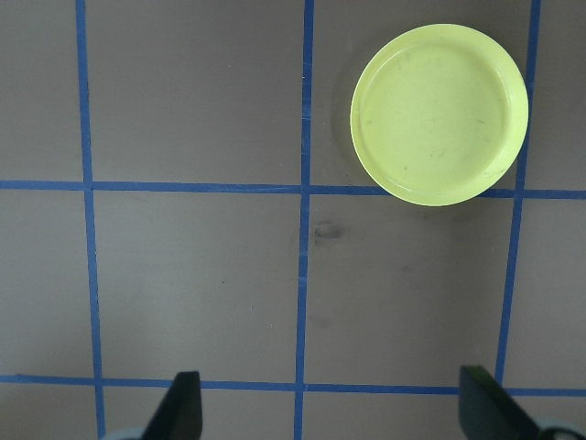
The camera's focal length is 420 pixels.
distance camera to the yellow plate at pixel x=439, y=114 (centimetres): 46
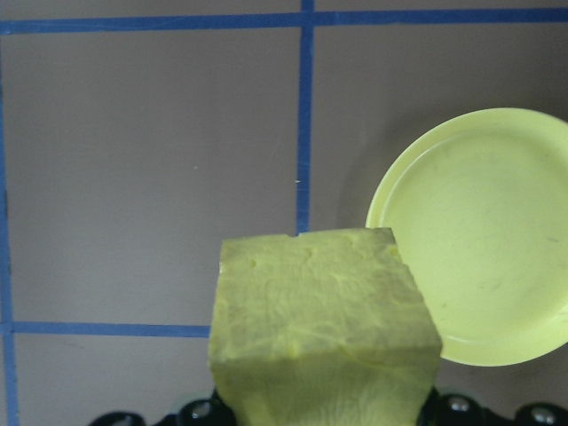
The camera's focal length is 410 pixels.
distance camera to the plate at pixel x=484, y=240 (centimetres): 31
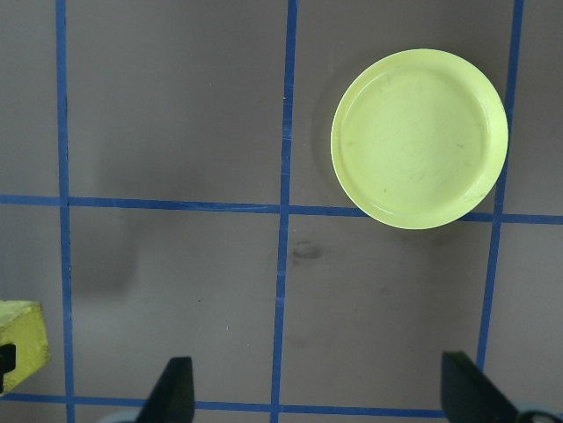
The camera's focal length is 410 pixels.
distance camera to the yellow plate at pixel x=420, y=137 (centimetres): 44
